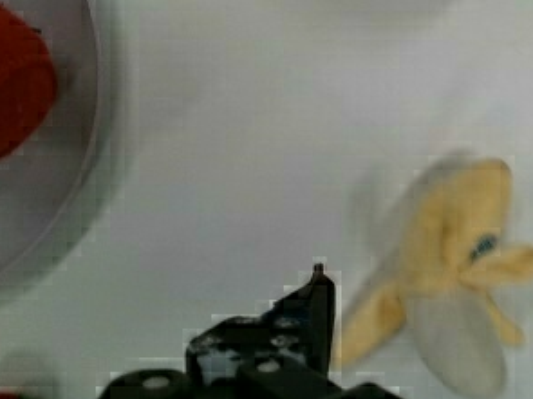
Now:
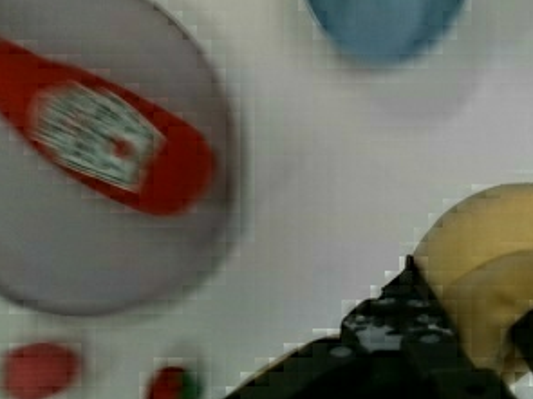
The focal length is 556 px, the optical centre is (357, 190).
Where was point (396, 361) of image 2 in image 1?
on the gripper
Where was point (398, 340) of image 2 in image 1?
on the gripper
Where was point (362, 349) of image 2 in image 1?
on the gripper
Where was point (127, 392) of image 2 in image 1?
out of view
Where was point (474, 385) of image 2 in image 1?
on the gripper
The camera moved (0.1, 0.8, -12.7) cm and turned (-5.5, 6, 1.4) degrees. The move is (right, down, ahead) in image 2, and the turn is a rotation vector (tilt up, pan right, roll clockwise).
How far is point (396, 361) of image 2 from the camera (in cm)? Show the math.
Same point in image 1: it moves with the camera, so can't triangulate
Estimated depth ≈ 10.8 cm
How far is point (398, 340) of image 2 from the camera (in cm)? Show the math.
Same point in image 1: it moves with the camera, so can't triangulate
Estimated depth ≈ 11.5 cm
